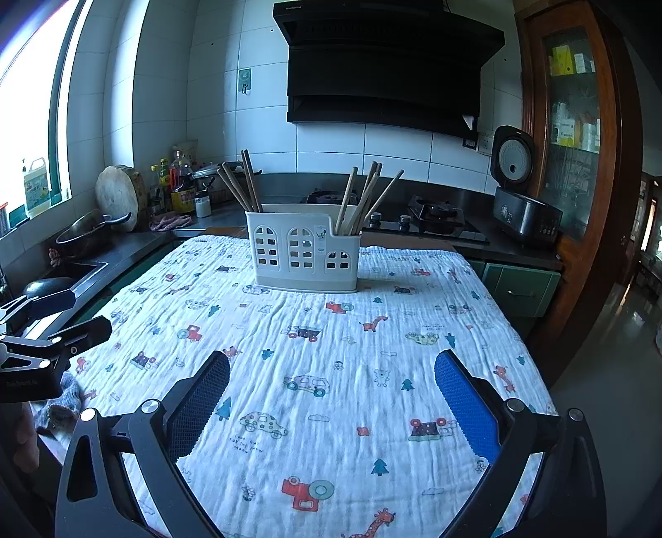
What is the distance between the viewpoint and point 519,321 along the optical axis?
83.9cm

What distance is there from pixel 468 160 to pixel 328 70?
80.3 centimetres

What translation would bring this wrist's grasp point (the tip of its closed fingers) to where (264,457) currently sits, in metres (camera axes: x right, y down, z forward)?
(-0.064, 0.133, 0.067)

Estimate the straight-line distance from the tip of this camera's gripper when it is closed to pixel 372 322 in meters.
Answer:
0.26

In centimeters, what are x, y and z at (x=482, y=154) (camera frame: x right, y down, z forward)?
(78.0, -64.9, 101.7)

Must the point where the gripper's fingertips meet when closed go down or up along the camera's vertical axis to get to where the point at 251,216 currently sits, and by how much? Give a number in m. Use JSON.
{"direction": "up", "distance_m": 0.146}

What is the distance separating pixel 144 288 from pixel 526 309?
1238mm

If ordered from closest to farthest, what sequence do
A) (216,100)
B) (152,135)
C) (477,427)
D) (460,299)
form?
(477,427) → (460,299) → (152,135) → (216,100)

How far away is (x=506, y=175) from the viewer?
0.90 m

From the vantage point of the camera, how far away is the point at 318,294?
452mm

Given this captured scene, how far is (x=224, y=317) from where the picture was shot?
380 mm

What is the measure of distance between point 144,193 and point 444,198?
1.36 meters

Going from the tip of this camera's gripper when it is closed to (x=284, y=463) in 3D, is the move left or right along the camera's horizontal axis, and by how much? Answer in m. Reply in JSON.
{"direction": "left", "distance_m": 0.044}

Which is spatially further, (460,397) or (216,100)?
(216,100)

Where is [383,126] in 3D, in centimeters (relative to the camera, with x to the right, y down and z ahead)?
(25.3, -73.6, 103.4)

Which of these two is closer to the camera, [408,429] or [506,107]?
[408,429]

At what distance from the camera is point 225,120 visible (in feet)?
3.50

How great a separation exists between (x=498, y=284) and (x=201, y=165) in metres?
1.53

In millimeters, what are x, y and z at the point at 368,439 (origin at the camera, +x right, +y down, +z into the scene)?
(39, 159, 219)

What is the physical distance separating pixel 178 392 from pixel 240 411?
0.20 meters

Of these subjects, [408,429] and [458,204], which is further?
[458,204]

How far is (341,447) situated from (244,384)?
0.14 m

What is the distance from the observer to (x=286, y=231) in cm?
40.5

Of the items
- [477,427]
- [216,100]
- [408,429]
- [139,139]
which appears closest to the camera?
[477,427]

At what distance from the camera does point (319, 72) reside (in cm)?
84.5

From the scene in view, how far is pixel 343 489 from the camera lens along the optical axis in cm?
17.2

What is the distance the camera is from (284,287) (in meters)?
0.46
